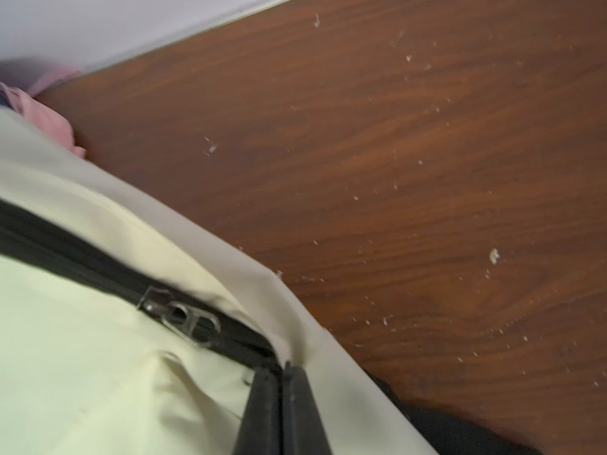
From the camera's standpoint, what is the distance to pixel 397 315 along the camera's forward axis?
28.6cm

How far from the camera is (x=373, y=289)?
29.7 centimetres

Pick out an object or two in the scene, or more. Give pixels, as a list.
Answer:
- metal zipper slider (182,315)

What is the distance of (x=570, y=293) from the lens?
0.281 meters

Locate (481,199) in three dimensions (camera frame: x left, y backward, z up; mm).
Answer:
(-167, -322, 26)

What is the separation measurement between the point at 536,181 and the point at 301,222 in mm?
221

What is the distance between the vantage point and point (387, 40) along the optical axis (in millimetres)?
384

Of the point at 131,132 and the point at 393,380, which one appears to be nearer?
the point at 393,380

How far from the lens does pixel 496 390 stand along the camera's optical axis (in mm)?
255

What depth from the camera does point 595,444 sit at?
23.7 cm

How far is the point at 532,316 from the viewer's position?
0.904 ft

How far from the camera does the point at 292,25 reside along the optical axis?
1.355 feet

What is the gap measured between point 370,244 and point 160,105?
337 millimetres

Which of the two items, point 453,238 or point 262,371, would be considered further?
point 453,238

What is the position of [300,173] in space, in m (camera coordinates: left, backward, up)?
(0.006, -0.348, 0.058)

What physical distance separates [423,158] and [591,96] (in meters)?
0.159

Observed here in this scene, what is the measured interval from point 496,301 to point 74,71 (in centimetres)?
63.9

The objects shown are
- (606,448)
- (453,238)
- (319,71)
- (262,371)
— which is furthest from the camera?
(319,71)
